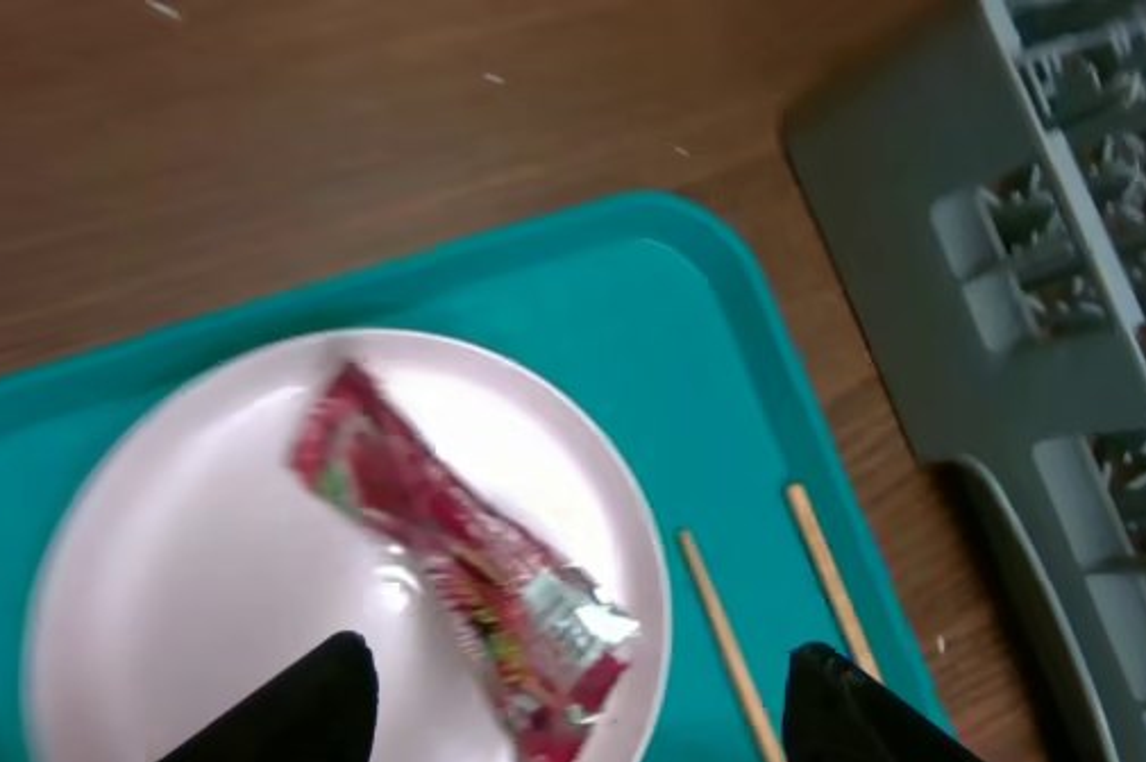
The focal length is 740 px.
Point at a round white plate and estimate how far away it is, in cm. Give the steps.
Position in the image: (153, 613)
Opposite edges: (41, 572), (663, 572)
Apparent size = 663 − 41 = 622 px
Physical size ≈ 18.3 cm
Depth = focal length × physical size / apparent size = 740 × 18.3 / 622 = 21.8 cm
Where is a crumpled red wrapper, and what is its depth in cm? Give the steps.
Position in the image: (468, 565)
Opposite edges: (298, 438), (601, 716)
Apparent size = √((601 − 298)² + (716 − 438)²) = 411 px
Physical size ≈ 12.7 cm
Depth = focal length × physical size / apparent size = 740 × 12.7 / 411 = 22.9 cm
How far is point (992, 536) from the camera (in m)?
0.313
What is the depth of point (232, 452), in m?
0.227
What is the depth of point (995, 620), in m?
0.321
